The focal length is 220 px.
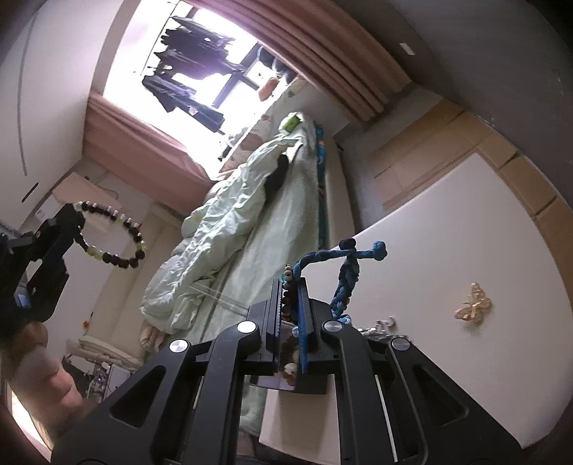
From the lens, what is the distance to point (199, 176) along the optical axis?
1.936 m

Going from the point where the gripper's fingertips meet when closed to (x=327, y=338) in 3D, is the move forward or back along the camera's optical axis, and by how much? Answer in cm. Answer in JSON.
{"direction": "back", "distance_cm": 5.6}

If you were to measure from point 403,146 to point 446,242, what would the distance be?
1070mm

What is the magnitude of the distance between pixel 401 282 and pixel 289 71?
1740 mm

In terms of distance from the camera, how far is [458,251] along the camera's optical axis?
0.200 m

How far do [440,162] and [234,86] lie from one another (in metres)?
2.458

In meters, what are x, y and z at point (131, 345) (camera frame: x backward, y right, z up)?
(-1.504, -1.502, -1.122)

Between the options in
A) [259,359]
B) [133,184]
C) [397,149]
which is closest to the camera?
[259,359]

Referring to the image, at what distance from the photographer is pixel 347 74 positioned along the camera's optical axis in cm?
117.7

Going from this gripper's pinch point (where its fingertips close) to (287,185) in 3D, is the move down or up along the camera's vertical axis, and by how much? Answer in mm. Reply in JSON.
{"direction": "up", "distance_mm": 199}

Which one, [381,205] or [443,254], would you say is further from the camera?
[381,205]

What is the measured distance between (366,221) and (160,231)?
233.7 cm

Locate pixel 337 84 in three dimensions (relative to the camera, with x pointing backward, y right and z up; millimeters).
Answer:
(-1258, 348, 1001)

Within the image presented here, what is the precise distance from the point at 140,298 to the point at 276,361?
2.412 m

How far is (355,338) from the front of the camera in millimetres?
68

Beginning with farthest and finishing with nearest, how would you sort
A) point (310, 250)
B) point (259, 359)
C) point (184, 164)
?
point (184, 164), point (310, 250), point (259, 359)

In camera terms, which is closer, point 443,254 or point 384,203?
point 443,254

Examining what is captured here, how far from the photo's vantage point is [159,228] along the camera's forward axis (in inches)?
93.14

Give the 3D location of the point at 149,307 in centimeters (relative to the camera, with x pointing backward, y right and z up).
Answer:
(-122.9, -94.3, -53.3)

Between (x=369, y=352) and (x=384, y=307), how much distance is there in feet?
0.731

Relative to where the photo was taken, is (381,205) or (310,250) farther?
(381,205)

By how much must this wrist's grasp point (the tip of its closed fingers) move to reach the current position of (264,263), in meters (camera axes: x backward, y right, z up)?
(-0.482, -0.067, -0.059)

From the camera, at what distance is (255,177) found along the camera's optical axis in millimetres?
890

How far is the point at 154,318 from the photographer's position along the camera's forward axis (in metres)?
1.202

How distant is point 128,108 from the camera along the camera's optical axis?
5.515ft

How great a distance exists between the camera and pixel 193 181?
78.81 inches

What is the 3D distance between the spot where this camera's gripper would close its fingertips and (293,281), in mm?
11
